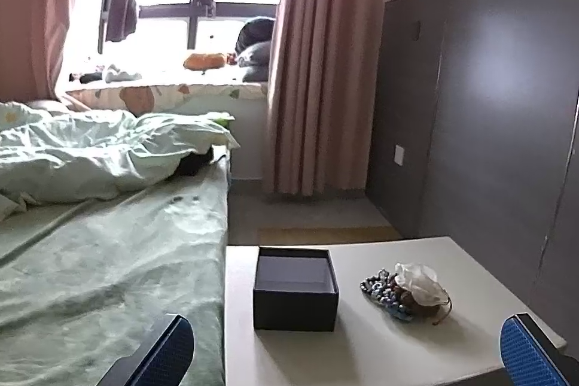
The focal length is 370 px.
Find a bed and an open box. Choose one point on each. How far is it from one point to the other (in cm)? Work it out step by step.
Bed: at (43, 271), depth ≈ 43.8 cm
Open box: at (295, 297), depth ≈ 41.8 cm
Gap across the image ≈ 42.4 cm
Depth gap = 43.8 − 41.8 = 2.0 cm
Distance = √(gap across the image² + depth gap²) = √(42.4² + 2.0²) = 42.4 cm
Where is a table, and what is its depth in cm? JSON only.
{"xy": [390, 367], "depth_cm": 38.6}
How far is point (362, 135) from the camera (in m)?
2.036
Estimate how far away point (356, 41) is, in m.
1.810
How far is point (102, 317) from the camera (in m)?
0.391
